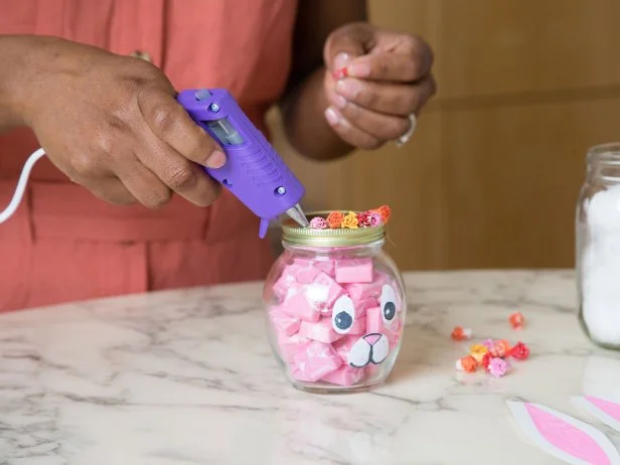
Query: What's the overall length of the gold jar lid? A rough figure will do. Reply in plain English.
Result: I'd guess 6 cm.
Query: Do you know how wide the pink candy in jar is? A rough figure will do. Reply in plain English.
Result: Around 9 cm, I'd say.
Query: What would the purple glue gun measure tip to tip? A rough figure will do. Reply in plain English.
Result: It's about 11 cm long.
Query: camera to the gold jar lid distance pls
A rough figure will do. Reply in plain English.
Result: About 83 cm from the camera.
